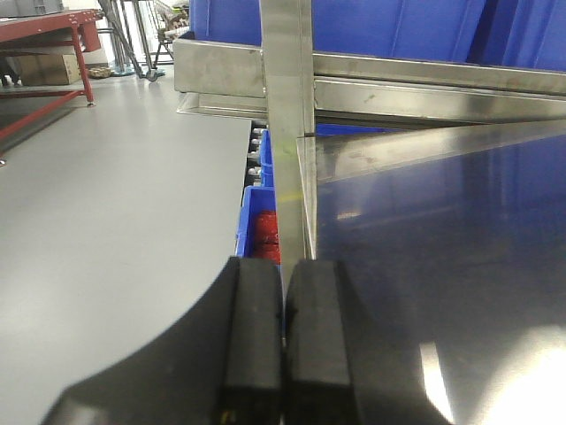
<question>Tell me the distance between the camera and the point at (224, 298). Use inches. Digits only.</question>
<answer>4</answer>
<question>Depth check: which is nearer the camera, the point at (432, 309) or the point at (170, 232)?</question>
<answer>point at (432, 309)</answer>
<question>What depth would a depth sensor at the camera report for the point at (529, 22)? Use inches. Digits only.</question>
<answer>25</answer>
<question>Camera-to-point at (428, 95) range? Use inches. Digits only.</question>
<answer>24</answer>
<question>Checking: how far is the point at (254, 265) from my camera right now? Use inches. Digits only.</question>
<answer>4</answer>
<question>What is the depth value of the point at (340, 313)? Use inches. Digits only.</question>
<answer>4</answer>
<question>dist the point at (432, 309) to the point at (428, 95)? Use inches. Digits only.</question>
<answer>16</answer>
